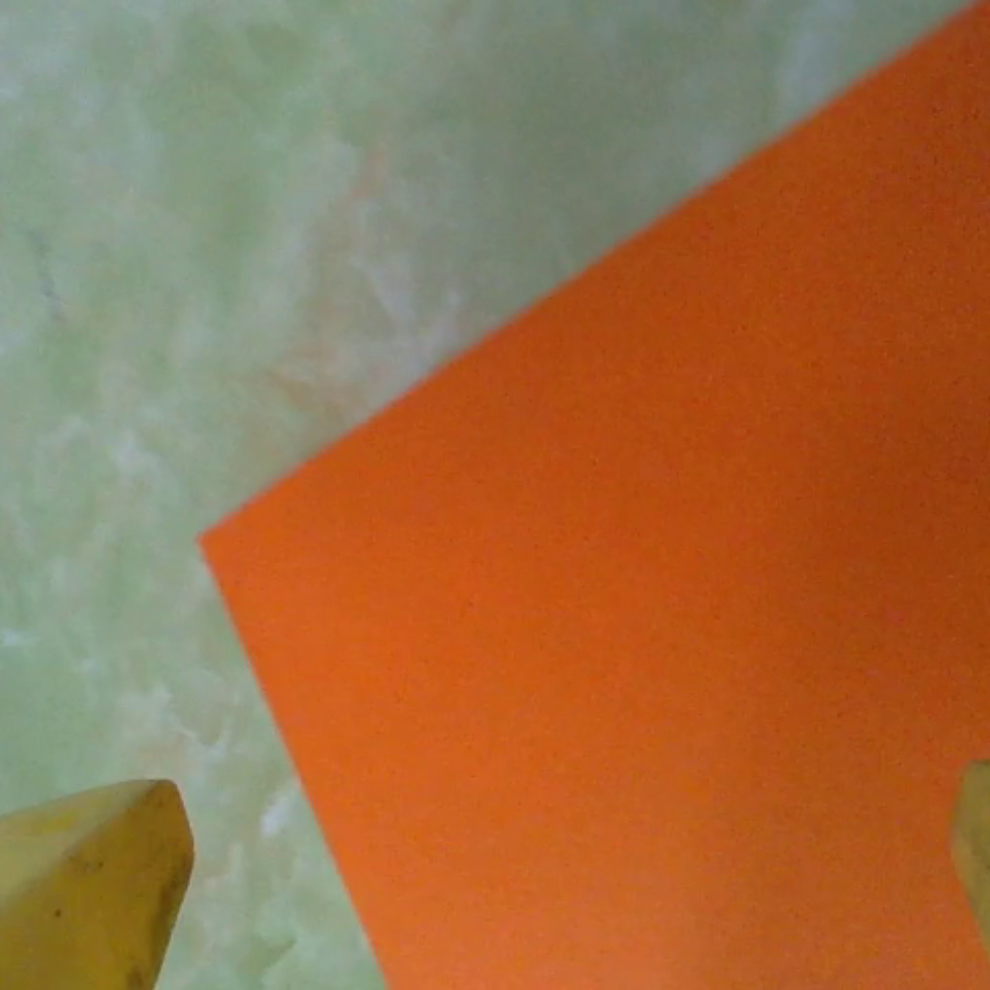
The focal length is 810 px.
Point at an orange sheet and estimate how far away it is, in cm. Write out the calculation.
Pixel: (642, 630)
Edges: (556, 296), (951, 872)
Apparent span = sqrt((951 - 556)^2 + (872 - 296)^2) = 698 px
True span: about 12.4 cm
Depth = focal length * true span / apparent span = 810 * 12.4 / 698 = 14.4 cm
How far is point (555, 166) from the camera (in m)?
0.153
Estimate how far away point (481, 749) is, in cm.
17.2
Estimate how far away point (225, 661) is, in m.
0.203
